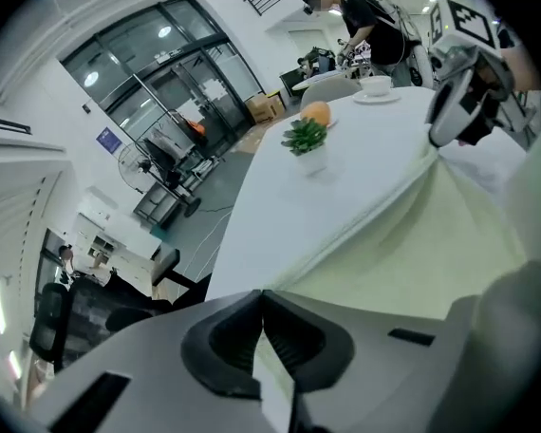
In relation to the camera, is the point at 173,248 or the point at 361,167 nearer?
the point at 361,167

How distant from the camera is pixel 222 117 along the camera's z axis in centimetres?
287.1

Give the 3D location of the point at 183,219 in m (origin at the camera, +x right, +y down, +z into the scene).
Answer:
(-1.525, 0.050, 2.250)

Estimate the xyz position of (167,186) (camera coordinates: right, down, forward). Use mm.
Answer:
(-1709, -520, 2023)

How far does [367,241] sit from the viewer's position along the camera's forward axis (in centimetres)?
14.7

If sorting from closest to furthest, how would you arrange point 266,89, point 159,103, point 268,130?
point 268,130
point 159,103
point 266,89

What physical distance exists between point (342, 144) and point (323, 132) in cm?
9.1

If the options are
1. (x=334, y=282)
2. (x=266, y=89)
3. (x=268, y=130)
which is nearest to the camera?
(x=334, y=282)

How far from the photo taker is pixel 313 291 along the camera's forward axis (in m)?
0.142

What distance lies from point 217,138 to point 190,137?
2.109 feet

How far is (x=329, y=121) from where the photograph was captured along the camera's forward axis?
0.321 metres

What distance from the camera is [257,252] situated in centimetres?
21.0

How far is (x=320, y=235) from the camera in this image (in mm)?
181

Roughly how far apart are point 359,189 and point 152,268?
3.310 metres

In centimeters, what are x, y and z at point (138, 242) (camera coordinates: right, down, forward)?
(-231.6, 44.5, 189.0)

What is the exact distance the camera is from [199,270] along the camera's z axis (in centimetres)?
140.4

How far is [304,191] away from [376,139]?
18.7cm

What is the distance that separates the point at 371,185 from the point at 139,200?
3.125m

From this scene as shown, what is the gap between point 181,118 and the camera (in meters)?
2.291

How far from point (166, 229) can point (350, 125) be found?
311.4 cm

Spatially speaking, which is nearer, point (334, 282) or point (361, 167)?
point (334, 282)

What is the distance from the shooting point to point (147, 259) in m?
2.070

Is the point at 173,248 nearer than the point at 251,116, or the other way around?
the point at 173,248
